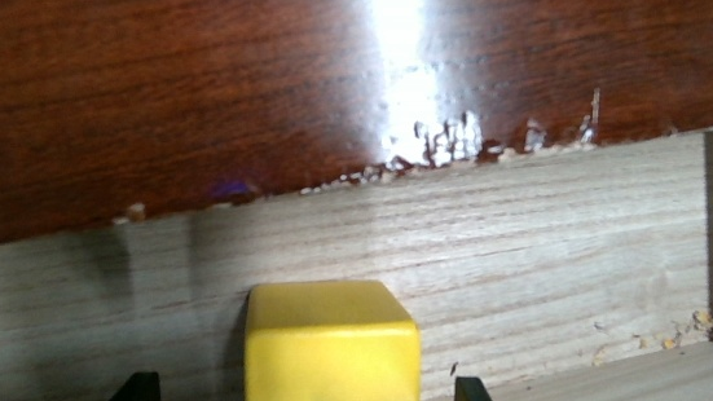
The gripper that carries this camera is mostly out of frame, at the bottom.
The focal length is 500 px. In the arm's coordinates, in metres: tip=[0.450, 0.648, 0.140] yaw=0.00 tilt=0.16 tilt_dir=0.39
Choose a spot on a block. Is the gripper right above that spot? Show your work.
Block: at (331, 386)
Where the gripper would land: (311, 388)
Gap right in the picture ≈ 0.003 m
Gap up in the picture ≈ 0.010 m
Picture right, in the arm's axes = (cos(yaw), sin(yaw)) = (cos(0.00), sin(0.00)) = (1.000, 0.000)
Picture up, in the arm's axes = (-sin(yaw), cos(yaw)) = (0.000, 1.000)
Move = gap right × picture right + gap up × picture up = 0.003 × (1.000, 0.000) + 0.010 × (0.000, 1.000) = (0.003, 0.010) m
Goal = tip + move = (0.450, 0.648) + (0.003, 0.010) = (0.453, 0.658) m
Length of the move = √(0.003² + 0.010²) = 0.010 m
Lined up (within 0.02 m)? 0.010 < 0.02, so yes
